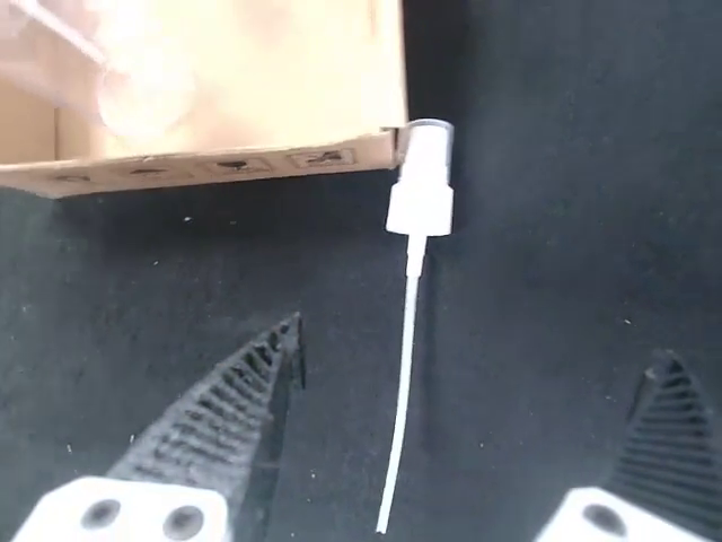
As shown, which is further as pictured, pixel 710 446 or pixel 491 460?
pixel 491 460

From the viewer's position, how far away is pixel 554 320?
197 millimetres

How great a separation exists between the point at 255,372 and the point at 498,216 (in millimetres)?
127

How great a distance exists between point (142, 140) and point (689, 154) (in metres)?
0.216

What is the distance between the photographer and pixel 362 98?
0.676ft

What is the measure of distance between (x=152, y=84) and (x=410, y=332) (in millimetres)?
148

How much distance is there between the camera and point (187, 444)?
90mm

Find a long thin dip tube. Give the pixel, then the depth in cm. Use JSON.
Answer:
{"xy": [408, 316], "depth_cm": 20.2}

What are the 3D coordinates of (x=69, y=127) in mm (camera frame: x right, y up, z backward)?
(-122, 59, -220)

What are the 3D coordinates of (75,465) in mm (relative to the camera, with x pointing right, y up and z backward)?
(-119, -85, -218)

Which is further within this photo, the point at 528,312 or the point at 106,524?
the point at 528,312

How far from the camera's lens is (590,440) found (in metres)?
0.194

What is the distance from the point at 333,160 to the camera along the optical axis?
18.7 cm

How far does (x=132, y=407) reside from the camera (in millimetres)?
216

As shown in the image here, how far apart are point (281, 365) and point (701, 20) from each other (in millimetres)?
204

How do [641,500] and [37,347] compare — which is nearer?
[641,500]

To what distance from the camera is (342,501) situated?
8.05 inches

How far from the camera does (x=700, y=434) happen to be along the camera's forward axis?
87 millimetres
